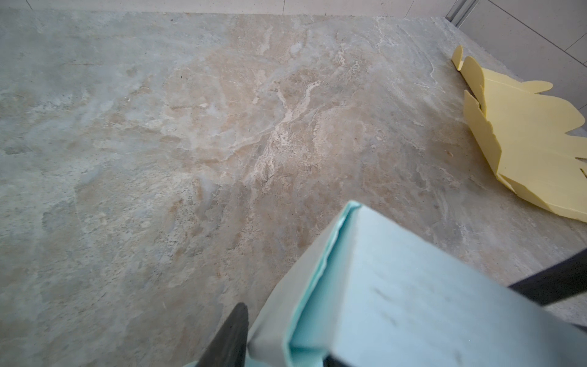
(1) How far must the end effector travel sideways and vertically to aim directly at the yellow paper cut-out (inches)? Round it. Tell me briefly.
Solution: 14 inches right and 2 inches up should do it.
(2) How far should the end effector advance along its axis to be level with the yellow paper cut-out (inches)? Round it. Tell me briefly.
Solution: 10 inches from the fingertips.
